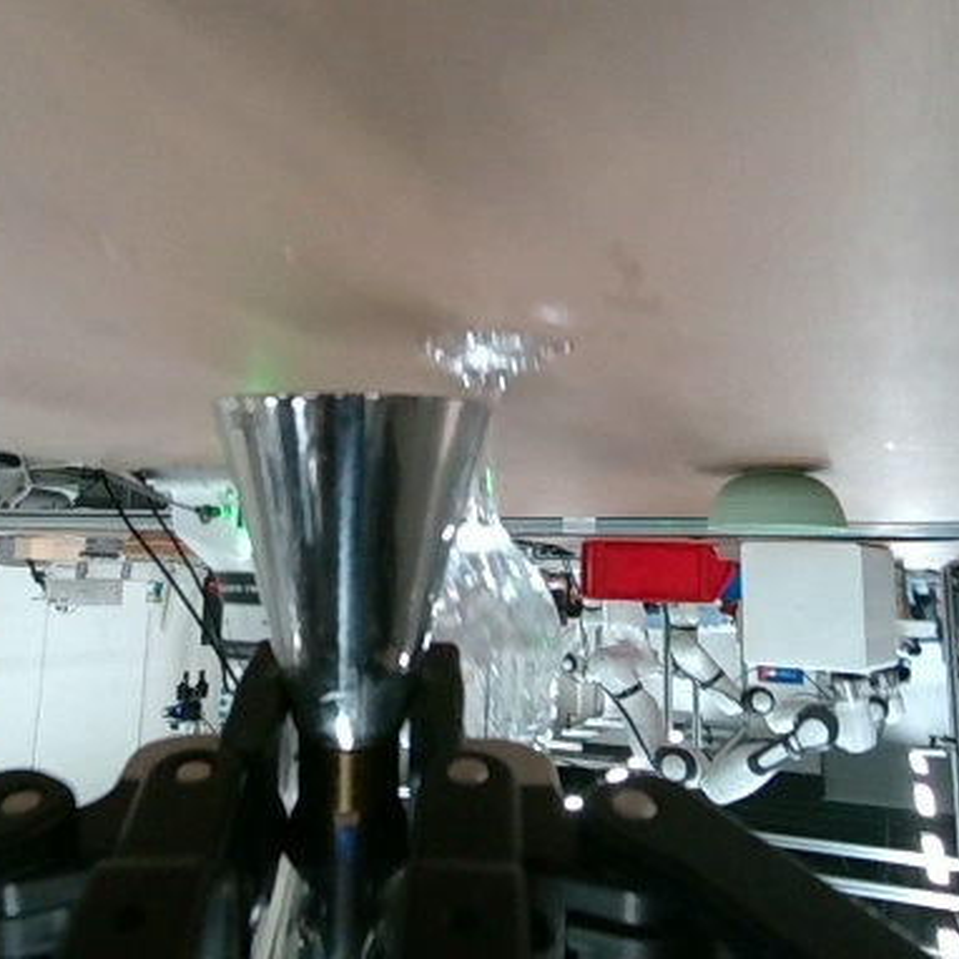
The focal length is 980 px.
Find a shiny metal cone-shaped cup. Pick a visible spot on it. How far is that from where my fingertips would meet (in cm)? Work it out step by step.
Where the fingertips would meet: pixel (353, 735), depth: about 16.4 cm
Shiny metal cone-shaped cup: pixel (352, 480), depth: about 12.6 cm
Ahead = object depth - fingertip depth = 12.6 - 16.4 = -3.8 cm
Right of the fingertips: about 0.2 cm
Down from the fingertips: about -4.8 cm
Distance = sqrt(ahead^2 + right^2 + down^2) = sqrt((-3.8)^2 + 0.2^2 + (-4.8)^2) = 6.1 cm
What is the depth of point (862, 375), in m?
0.52
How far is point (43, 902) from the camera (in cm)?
10.7
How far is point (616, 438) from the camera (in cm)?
77.4
